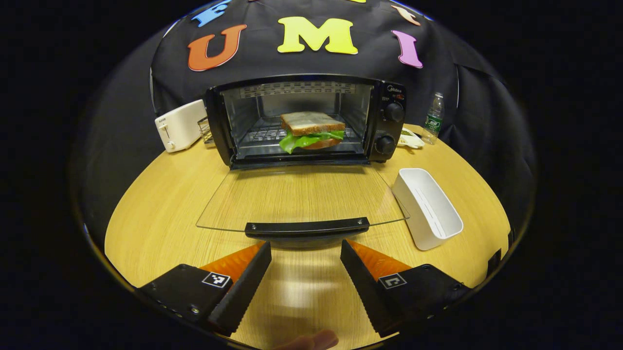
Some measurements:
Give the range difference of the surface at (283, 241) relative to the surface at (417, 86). Around -12.4 inches.
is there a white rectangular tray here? Yes.
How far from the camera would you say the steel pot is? I don't see a steel pot.
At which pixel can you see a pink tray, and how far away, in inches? I don't see the pink tray anywhere in the frame.
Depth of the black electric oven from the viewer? Around 8.9 inches.
